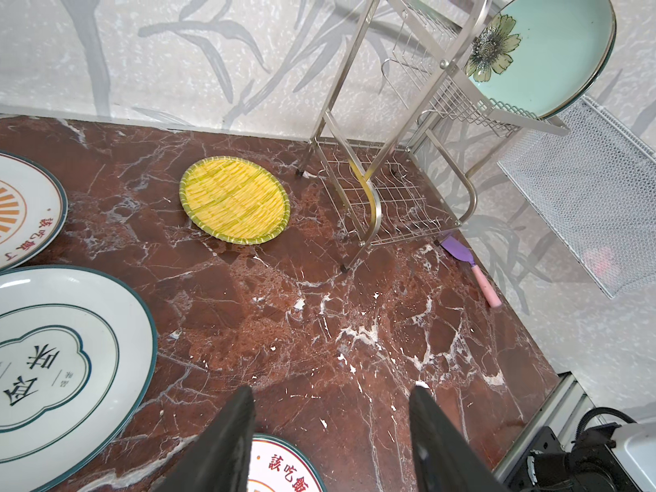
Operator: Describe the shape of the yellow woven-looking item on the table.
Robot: It is round and flat.
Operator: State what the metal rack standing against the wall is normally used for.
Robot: Holding or storing kitchen items
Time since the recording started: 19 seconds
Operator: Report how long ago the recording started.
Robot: 19 seconds ago
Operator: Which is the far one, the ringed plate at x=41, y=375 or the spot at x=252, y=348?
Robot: spot at x=252, y=348
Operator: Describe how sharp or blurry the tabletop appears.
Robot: The tabletop is in fairly sharp focus, with its veins clearly visible.
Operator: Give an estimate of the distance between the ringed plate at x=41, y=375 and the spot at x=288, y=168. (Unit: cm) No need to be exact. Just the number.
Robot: 47
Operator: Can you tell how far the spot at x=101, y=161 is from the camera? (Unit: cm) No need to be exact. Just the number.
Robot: 43
